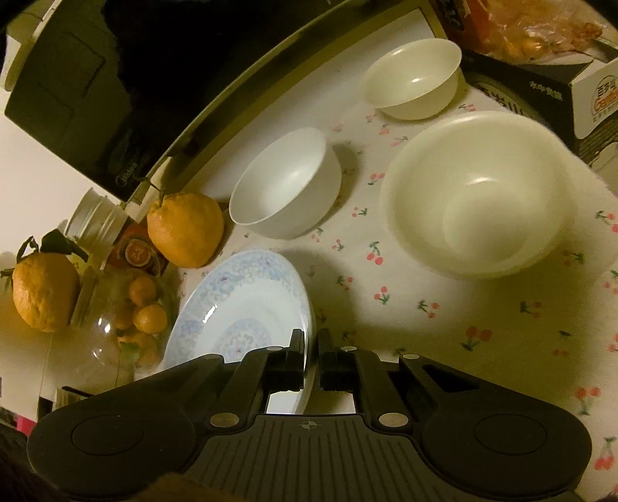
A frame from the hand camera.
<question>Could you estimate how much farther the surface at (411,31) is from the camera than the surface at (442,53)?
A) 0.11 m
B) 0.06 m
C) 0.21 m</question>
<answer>B</answer>
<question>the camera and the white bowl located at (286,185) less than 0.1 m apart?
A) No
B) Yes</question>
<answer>A</answer>
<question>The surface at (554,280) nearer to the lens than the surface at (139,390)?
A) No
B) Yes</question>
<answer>A</answer>
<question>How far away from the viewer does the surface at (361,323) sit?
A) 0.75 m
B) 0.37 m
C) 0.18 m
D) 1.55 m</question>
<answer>C</answer>
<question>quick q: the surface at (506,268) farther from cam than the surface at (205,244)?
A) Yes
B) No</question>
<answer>B</answer>
